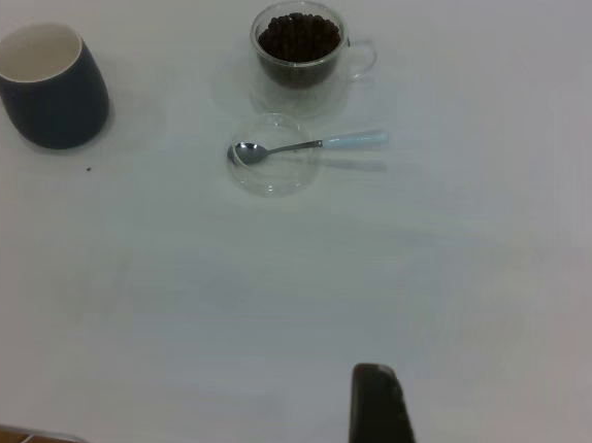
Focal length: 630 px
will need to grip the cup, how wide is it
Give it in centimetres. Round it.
Around 9 cm

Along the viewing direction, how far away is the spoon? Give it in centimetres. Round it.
Around 60 cm

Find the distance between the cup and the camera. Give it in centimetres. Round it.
Around 53 cm

